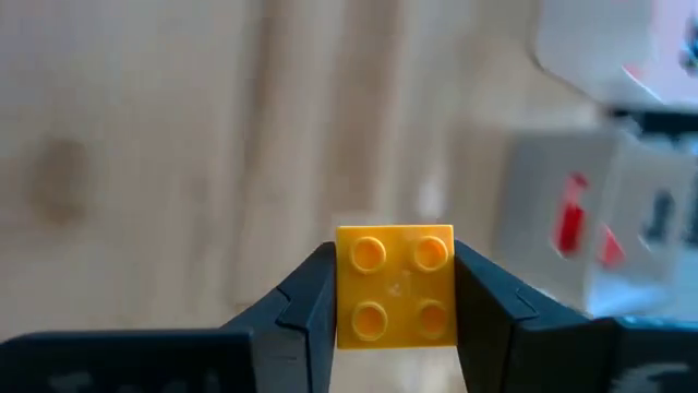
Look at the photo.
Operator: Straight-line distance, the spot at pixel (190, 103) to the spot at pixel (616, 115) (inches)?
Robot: About 17.4 in
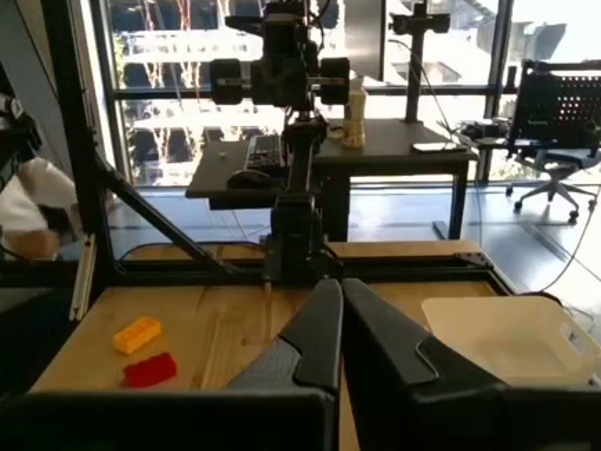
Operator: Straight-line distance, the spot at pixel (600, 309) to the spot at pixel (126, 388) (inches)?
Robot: About 99.0 in
